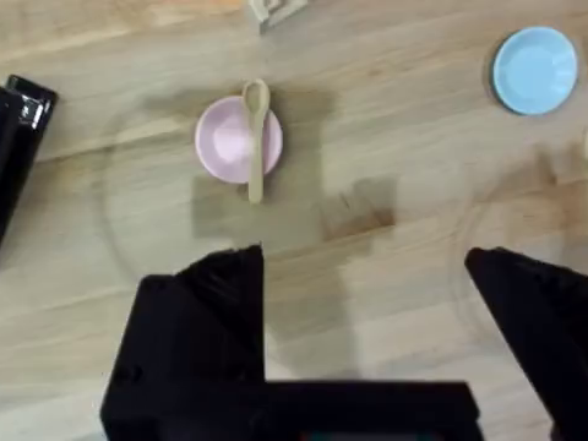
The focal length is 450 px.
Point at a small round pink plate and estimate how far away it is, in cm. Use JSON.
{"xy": [223, 139], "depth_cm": 41.1}
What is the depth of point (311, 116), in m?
0.419
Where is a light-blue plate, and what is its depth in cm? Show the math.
Location: (535, 60)
Edge pixels: (535, 27), (535, 114)
Size in pixels = 114 - 27 = 87 px
Physical size ~ 7.8 cm
Depth = focal length * physical size / size in pixels = 450 * 7.8 / 87 = 40.3 cm
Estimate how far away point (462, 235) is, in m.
0.444
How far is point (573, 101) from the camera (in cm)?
43.1
